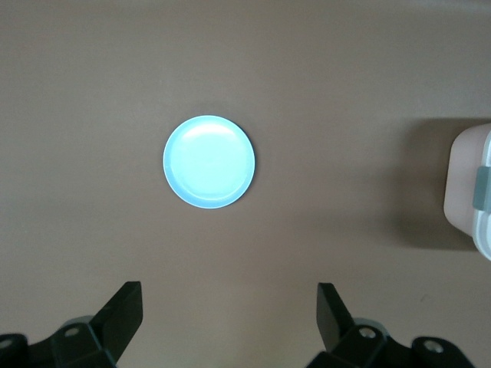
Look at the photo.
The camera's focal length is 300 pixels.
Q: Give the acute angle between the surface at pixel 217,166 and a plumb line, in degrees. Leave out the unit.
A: 89
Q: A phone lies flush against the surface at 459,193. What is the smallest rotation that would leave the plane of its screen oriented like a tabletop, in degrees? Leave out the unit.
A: 83
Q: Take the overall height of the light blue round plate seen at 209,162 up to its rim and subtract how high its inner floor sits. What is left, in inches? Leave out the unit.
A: 0.4
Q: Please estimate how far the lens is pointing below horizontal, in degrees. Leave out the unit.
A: 80
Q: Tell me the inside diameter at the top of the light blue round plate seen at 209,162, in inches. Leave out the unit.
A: 6.7
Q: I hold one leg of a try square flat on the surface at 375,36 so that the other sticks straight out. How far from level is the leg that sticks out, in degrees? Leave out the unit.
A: 90
